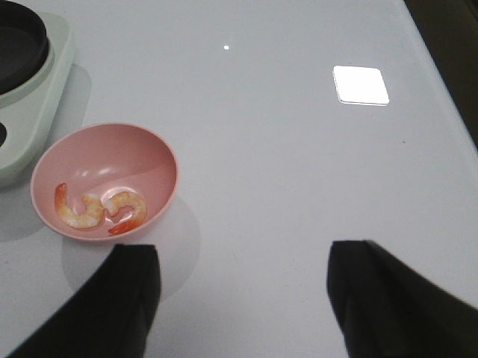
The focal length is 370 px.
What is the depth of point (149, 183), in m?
0.399
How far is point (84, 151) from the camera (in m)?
0.384
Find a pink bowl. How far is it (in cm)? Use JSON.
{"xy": [105, 159], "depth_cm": 39.9}
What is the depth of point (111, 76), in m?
0.506
